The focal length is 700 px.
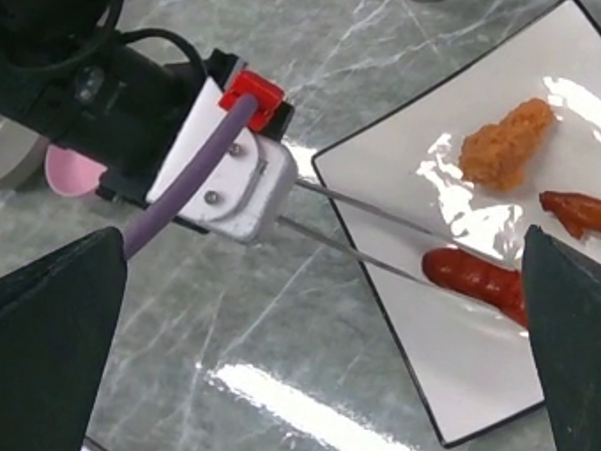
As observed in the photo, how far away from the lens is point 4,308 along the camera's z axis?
0.340ft

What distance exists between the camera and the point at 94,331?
5.40 inches

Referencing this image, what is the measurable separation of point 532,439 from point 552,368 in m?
0.33

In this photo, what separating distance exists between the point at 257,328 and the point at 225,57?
0.821 ft

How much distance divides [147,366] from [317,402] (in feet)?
0.48

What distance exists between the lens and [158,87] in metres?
0.32

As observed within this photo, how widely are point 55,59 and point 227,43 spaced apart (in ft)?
1.03

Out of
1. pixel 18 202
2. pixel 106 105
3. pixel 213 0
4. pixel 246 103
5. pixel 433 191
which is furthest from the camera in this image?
pixel 18 202

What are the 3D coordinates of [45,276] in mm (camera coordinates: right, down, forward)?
(-42, 8, 117)

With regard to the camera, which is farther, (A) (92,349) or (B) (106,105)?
(B) (106,105)

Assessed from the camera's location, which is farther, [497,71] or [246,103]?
[497,71]

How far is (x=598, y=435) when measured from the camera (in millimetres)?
105

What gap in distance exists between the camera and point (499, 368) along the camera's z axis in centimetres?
42.1

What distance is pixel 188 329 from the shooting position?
21.60 inches

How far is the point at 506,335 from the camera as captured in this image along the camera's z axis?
42.4 cm

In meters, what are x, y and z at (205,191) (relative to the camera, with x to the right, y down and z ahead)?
(-0.036, -0.013, 0.270)

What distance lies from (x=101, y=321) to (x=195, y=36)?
0.51 m

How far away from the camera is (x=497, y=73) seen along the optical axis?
0.46 metres

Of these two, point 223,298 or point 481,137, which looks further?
point 223,298

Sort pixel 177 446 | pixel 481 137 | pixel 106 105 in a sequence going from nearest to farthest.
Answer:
pixel 106 105 < pixel 481 137 < pixel 177 446

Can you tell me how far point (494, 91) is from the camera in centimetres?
45.7

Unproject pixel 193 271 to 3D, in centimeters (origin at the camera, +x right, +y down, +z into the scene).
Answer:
(-8.3, 3.5, 55.7)

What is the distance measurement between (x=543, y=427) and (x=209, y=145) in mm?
285
